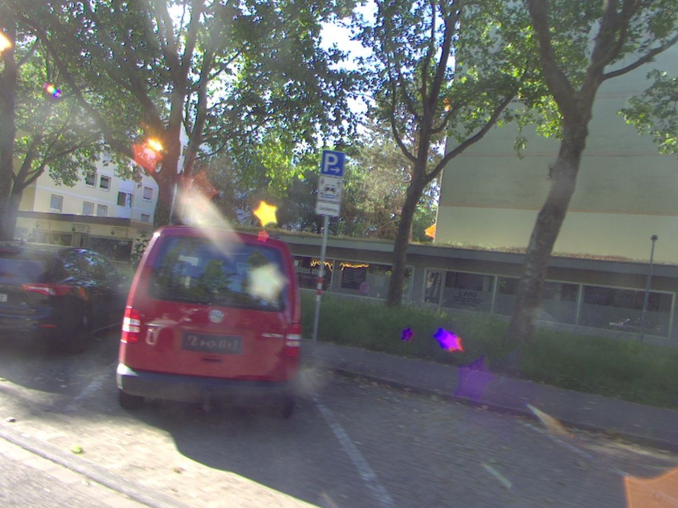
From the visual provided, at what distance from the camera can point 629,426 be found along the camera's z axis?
690 centimetres

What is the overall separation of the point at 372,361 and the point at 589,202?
22309mm

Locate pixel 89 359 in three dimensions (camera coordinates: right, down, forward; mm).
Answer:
(-3534, 1449, 7889)

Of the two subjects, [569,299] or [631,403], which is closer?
[631,403]

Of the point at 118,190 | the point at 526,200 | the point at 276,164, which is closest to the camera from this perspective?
the point at 526,200

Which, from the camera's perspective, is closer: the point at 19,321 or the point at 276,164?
the point at 19,321

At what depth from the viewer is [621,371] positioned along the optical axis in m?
10.5

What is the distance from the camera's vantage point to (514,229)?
29777mm

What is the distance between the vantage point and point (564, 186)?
1245 centimetres

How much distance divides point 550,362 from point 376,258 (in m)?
20.9

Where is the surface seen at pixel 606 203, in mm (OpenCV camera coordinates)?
(13018, -2361, 27860)

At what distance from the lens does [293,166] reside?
28535 millimetres

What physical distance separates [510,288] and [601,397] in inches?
979

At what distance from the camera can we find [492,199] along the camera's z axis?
100 ft

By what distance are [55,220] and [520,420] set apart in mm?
42155

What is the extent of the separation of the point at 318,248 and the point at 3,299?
25279mm

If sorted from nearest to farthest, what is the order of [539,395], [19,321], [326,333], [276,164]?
[19,321] → [539,395] → [326,333] → [276,164]

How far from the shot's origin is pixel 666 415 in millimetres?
7936

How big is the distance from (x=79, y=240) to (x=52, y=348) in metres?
39.3

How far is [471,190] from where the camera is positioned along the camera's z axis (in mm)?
31108

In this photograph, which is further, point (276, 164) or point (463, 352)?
point (276, 164)

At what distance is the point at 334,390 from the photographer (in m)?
7.75

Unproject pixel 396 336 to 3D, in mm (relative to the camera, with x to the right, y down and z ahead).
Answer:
(1228, 1688, 11918)
